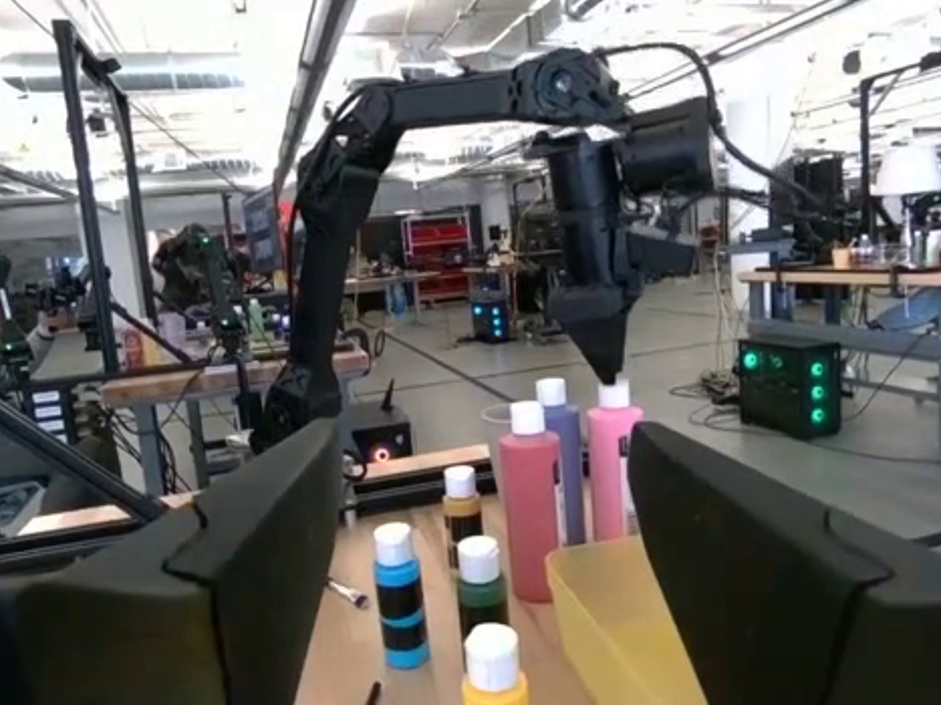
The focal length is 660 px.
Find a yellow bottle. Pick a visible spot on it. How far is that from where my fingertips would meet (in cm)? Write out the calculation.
Where the fingertips would meet: at (495, 449), depth ≈ 10.9 cm
Yellow bottle: at (490, 661), depth ≈ 32.1 cm
Ahead = object depth − fingertip depth = 32.1 − 10.9 = 21.2 cm
Right of the fingertips ≈ 1.8 cm
Down from the fingertips ≈ 14.1 cm
Total distance = √(ahead² + right² + down²) = √(21.2² + 1.8² + 14.1²) = 25.5 cm
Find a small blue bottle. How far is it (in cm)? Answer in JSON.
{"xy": [397, 571], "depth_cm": 45.9}
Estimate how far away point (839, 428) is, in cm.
336.0
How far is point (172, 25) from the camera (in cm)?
424.3
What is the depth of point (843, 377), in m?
3.381
